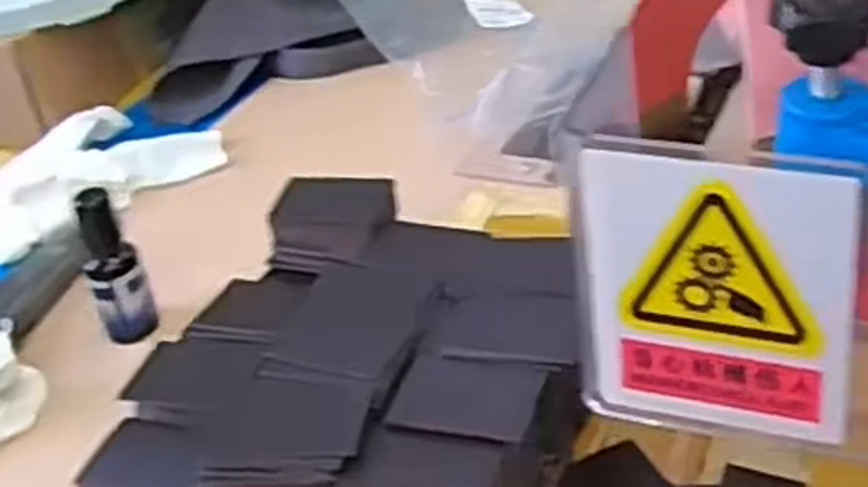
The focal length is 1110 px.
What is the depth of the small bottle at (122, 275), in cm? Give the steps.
Opposite edges: (83, 189), (141, 341)
Real size ≈ 8.6 cm
Size in the image = sqrt((141 - 83)^2 + (341 - 189)^2) = 163 px
Distance = focal length * real size / size in the image = 1110 * 8.6 / 163 = 58.6 cm
